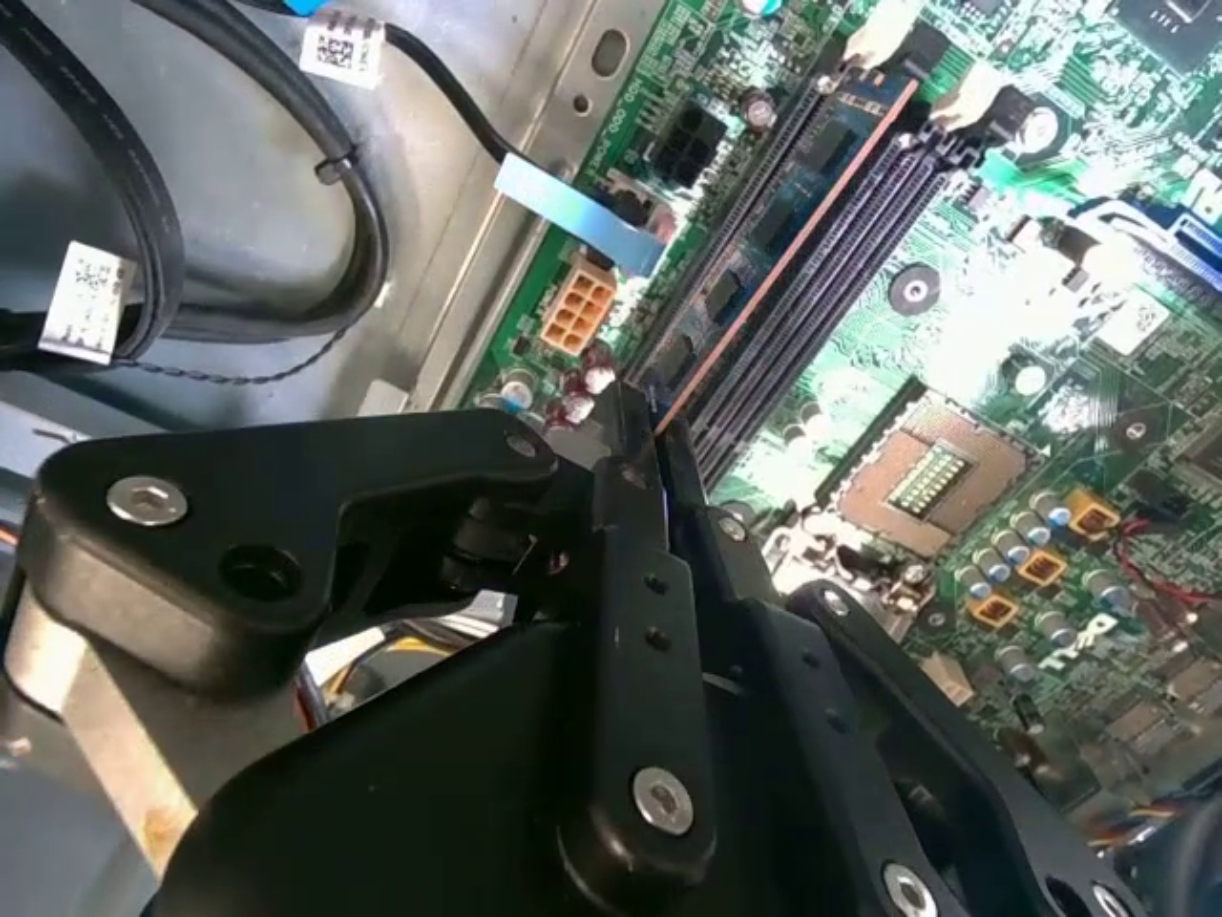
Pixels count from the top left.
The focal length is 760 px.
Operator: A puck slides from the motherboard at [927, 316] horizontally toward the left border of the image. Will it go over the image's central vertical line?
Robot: Yes.
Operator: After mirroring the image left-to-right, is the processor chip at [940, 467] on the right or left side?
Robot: Left.
